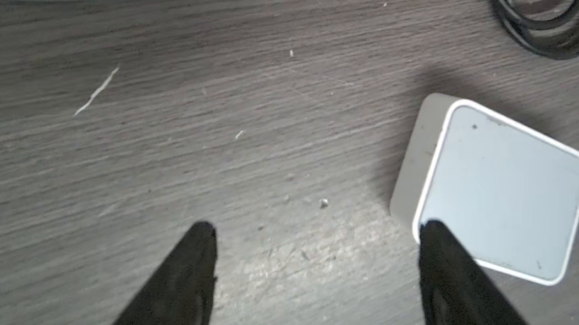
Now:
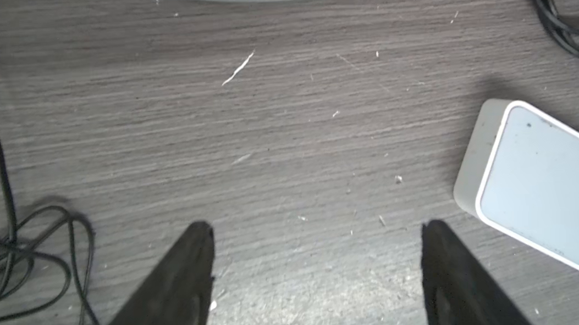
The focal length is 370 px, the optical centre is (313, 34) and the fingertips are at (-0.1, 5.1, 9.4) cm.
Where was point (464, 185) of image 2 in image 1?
[401, 201]
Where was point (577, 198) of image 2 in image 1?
[527, 201]
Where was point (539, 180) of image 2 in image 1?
[485, 188]
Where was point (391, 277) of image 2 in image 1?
[317, 317]
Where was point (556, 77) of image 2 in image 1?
[506, 61]
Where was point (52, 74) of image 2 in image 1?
out of view
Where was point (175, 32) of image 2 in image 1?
out of view
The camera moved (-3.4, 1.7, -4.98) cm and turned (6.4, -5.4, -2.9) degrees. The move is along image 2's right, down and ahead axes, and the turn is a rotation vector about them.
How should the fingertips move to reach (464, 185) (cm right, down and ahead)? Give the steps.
Match in image 1: (401, 201)
Lens distortion: small
Without the rotation = (401, 201) rotated by (-6.4, 5.4, 2.9) degrees = (435, 265)
Parallax in y = 265 − 185 = 80 px
Pixels from centre = 265 − 34 = 231 px
Depth = (focal length × move down − pixels from centre × move ahead) / parallax = (370 × 1.7 − 231 × (-4.98)) / 80 = (629 − (-1150.38)) / 80 = 1779.38 / 80 = 22.2 cm
Right of the camera ≈ 9.0 cm
Down from the camera ≈ 8.5 cm
Offset = (right, down, depth) − fingertips = (9.0, 8.5, 22.2) − (-0.1, 5.1, 9.4) = (9.1, 3.4, 12.8) cm
Between the fingers? no
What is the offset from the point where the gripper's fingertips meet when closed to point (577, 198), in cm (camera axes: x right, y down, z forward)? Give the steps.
Match in image 1: (527, 201)
Lens distortion: small
Without the rotation = (527, 201) rotated by (-6.4, 5.4, 2.9) degrees = (581, 280)
Parallax in y = 280 − 198 = 82 px
Pixels from centre = 280 − 34 = 246 px
Depth = (focal length × move down − pixels from centre × move ahead) / parallax = (370 × 1.7 − 246 × (-4.98)) / 82 = (629 − (-1225.08)) / 82 = 1854.08 / 82 = 22.6 cm
Right of the camera ≈ 16.1 cm
Down from the camera ≈ 9.5 cm
Offset = (right, down, depth) − fingertips = (16.1, 9.5, 22.6) − (-0.1, 5.1, 9.4) = (16.2, 4.4, 13.2) cm
Between the fingers? no
